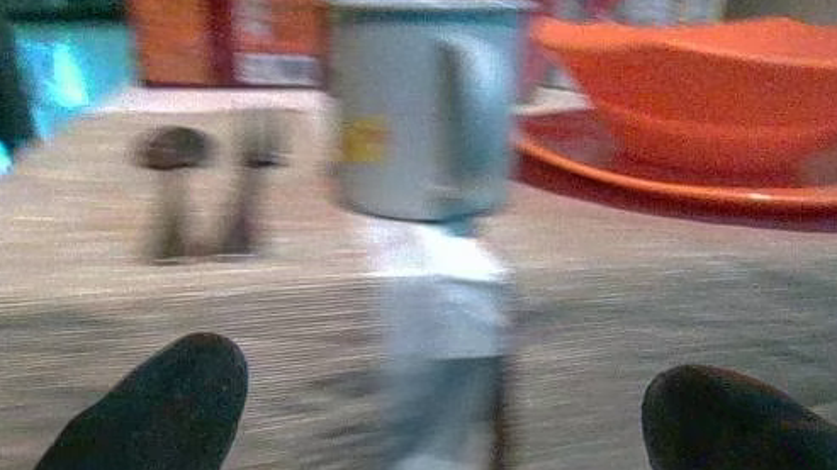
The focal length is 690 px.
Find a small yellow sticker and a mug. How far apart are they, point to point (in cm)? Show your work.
Small yellow sticker: pixel (367, 133), depth ≈ 27.2 cm
Mug: pixel (423, 67), depth ≈ 24.8 cm
Offset in the image plane ≈ 2.7 cm
Depth offset = 27.2 - 24.8 = 2.4 cm
Straight-line distance = sqrt(offset in the image plane^2 + depth offset^2) = sqrt(2.7^2 + 2.4^2) = 3.6 cm
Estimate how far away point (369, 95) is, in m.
0.26
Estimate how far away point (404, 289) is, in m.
0.24
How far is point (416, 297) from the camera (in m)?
0.24
